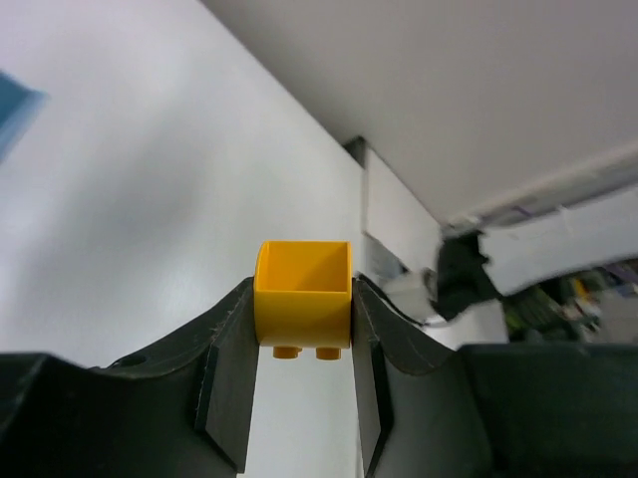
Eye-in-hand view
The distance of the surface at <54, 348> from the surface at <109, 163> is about 14.6 cm.
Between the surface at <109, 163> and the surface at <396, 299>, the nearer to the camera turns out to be the surface at <109, 163>.
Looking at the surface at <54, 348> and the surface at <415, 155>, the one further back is the surface at <415, 155>.
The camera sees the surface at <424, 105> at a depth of 63.9 cm.
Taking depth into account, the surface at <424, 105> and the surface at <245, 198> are 37.7 cm apart.
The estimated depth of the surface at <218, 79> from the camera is 45.4 cm.
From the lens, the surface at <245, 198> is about 41.7 cm away.
